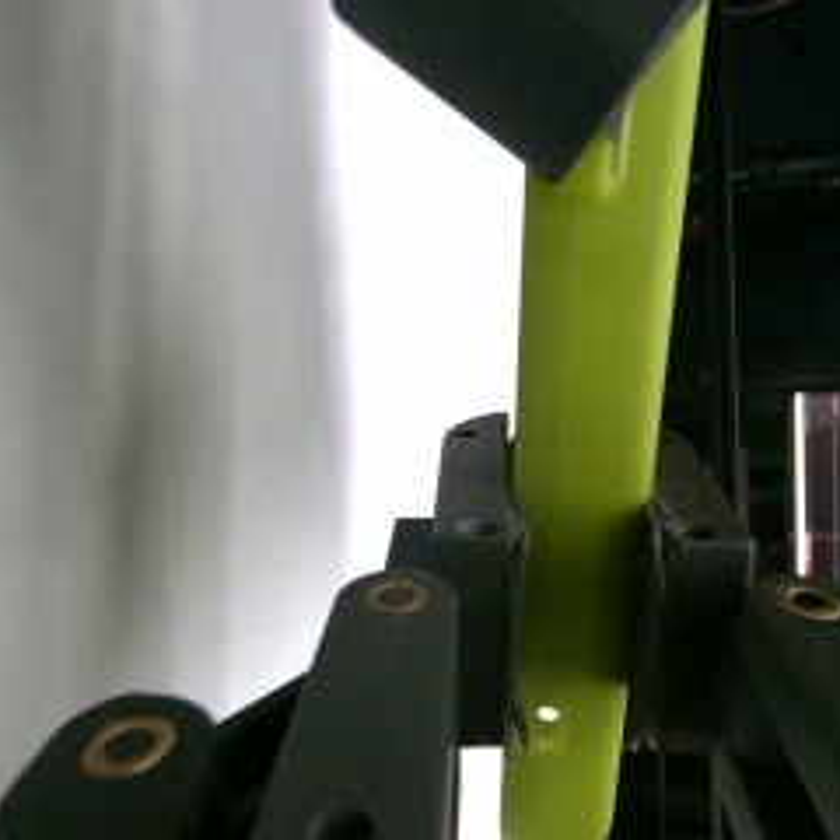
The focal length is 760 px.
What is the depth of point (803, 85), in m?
1.187
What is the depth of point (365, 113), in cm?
21.8
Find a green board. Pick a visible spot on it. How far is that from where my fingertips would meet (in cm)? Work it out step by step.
Where the fingertips would meet: at (543, 478), depth ~ 11.2 cm
Green board: at (603, 218), depth ~ 7.3 cm
Forward = object depth - fingertip depth = 7.3 - 11.2 = -3.9 cm
Right of the fingertips ~ 0.3 cm
Down from the fingertips ~ -2.8 cm
Total distance = sqrt(forward**2 + right**2 + down**2) = sqrt((-3.9)**2 + 0.3**2 + (-2.8)**2) = 4.8 cm
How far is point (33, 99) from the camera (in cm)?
11.4
